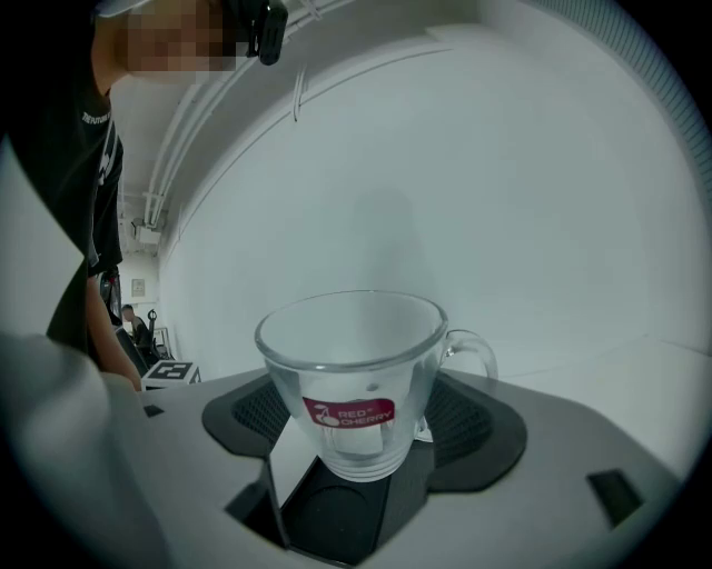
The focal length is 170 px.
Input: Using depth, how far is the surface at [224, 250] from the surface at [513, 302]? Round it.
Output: About 1.39 m.
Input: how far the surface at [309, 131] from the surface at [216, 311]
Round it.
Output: About 1.27 m.
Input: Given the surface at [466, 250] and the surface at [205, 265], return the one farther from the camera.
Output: The surface at [205, 265].
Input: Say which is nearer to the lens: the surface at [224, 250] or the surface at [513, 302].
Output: The surface at [513, 302].
